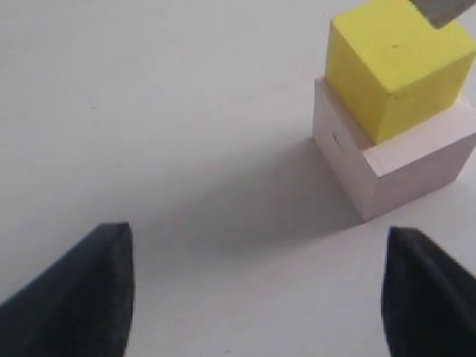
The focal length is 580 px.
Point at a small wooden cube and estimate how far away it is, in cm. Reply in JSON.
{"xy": [383, 176], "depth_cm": 35.3}
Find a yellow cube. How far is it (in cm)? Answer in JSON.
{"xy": [396, 70], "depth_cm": 31.6}
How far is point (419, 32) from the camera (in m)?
0.329
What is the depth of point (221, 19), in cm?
52.6
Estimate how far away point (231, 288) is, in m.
0.396
